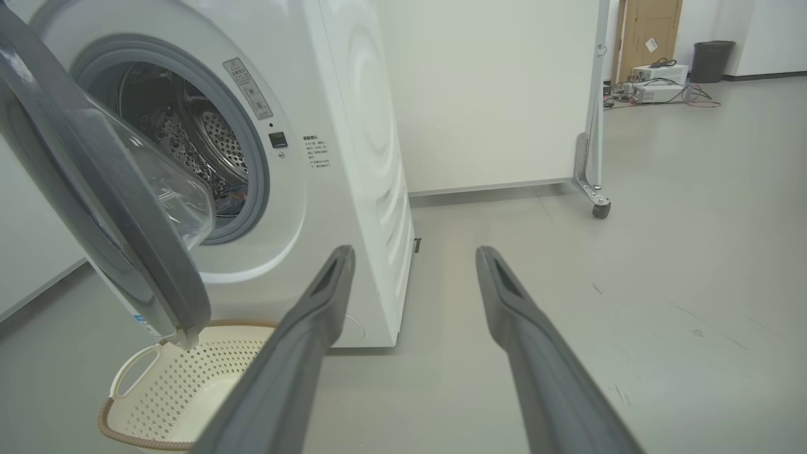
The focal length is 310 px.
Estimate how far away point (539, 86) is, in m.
0.93
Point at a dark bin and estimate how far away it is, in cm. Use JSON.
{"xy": [713, 51], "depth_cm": 198.8}
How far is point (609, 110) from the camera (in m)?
2.03
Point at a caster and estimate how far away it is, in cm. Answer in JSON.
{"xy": [601, 210], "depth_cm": 97.0}
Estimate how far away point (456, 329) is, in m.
0.71
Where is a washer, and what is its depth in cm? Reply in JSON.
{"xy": [244, 79], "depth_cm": 40.4}
